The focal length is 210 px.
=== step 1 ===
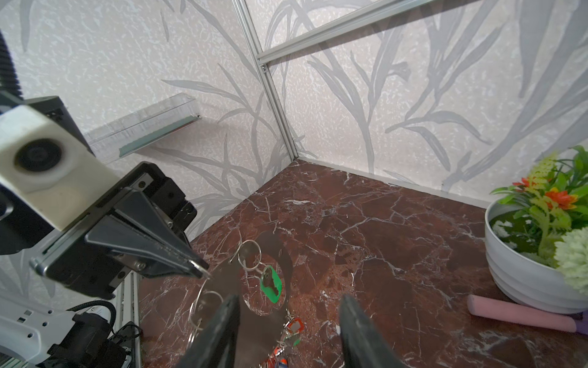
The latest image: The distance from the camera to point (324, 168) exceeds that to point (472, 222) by 35.8 cm.
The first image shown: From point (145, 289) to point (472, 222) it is 85.1 cm.
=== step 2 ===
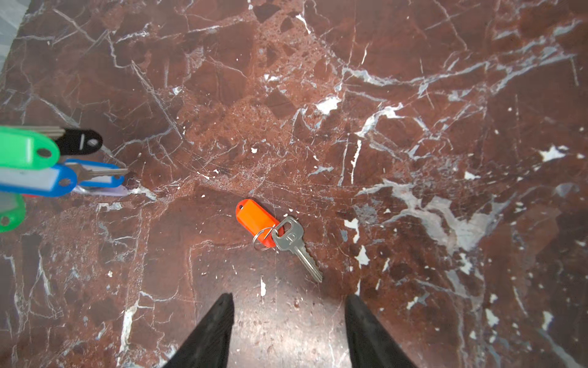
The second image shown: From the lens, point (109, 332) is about 20.0 cm away.
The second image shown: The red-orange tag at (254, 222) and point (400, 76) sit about 17.0 cm from each other.
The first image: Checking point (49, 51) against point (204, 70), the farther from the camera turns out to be point (204, 70).
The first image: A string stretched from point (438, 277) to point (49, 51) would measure 96.1 cm.
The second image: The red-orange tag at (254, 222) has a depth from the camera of 17.8 cm.
